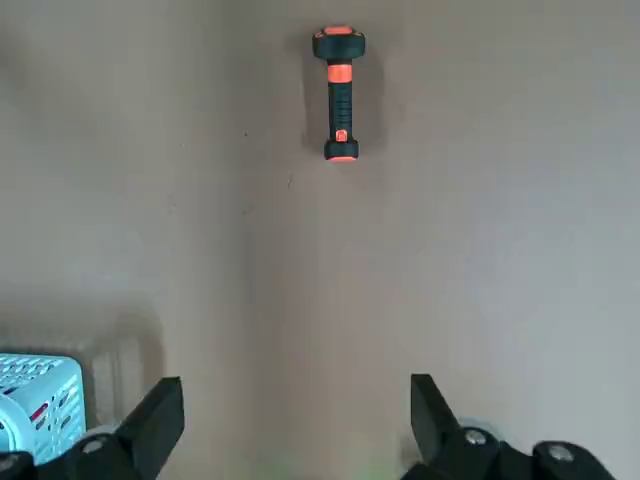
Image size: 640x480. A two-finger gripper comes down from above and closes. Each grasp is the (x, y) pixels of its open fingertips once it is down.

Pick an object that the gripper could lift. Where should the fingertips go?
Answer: [[321, 96], [358, 96]]

